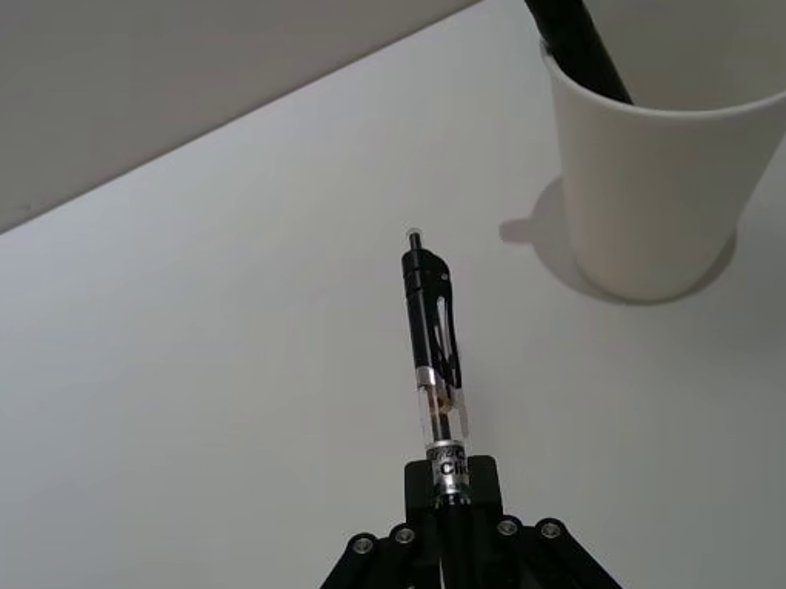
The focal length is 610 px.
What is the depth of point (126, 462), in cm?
25.0
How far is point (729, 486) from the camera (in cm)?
21.2
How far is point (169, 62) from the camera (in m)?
0.34
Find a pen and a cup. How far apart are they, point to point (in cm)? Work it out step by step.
Pen: at (566, 28), depth ≈ 18.2 cm
Cup: at (720, 43), depth ≈ 22.3 cm
Gap across the image ≈ 6.7 cm
Depth gap = 22.3 − 18.2 = 4.1 cm
Total distance = √(gap across the image² + depth gap²) = √(6.7² + 4.1²) = 7.9 cm
